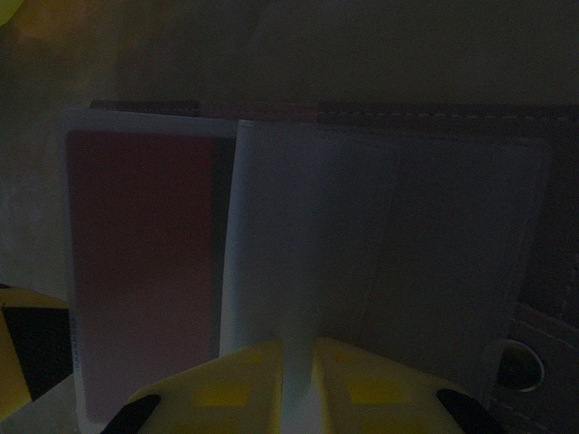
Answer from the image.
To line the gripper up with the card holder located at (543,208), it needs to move 47 mm to the right.
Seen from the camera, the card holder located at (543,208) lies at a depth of 67 mm.
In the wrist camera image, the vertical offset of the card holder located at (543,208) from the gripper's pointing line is 46 mm up.
